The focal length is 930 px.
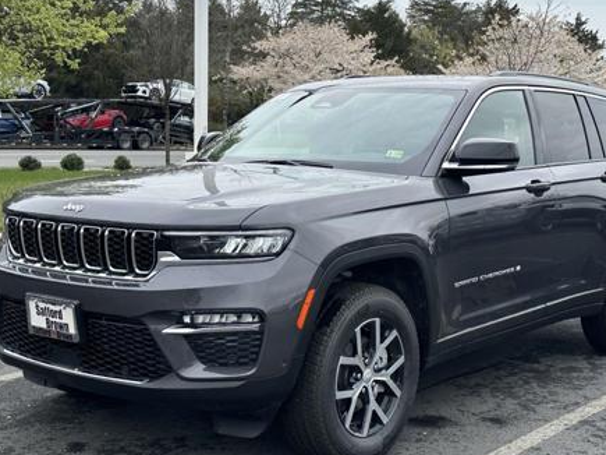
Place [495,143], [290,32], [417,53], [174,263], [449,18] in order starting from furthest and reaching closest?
[449,18] > [417,53] > [290,32] > [495,143] > [174,263]

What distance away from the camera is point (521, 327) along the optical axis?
5.08 meters

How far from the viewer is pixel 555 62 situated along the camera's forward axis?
29.3m

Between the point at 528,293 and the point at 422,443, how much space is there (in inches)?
43.6

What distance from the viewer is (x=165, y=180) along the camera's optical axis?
4.35 meters

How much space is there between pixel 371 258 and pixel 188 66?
29912 mm

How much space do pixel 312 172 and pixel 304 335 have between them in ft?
3.38

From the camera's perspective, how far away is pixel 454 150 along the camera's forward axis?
4.63 metres

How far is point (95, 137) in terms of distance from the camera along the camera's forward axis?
35.7 m

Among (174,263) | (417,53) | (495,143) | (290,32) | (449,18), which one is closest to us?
(174,263)

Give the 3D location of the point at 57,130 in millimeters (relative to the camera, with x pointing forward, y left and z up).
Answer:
(35849, 9377, 3709)

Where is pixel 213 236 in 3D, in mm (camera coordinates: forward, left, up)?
(3619, 345, -35)

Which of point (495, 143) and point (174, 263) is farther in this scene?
point (495, 143)

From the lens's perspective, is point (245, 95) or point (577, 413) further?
point (245, 95)

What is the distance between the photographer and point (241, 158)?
5028mm

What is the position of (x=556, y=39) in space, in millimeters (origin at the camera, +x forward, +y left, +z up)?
(30148, -8288, 6125)

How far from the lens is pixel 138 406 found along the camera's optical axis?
4.93 meters

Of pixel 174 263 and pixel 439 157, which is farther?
pixel 439 157

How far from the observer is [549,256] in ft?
17.0

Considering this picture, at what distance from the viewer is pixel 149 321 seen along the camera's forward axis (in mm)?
3608

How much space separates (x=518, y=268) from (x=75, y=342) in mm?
2363

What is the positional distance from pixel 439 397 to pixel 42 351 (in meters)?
2.24

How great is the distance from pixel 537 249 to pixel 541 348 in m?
1.52
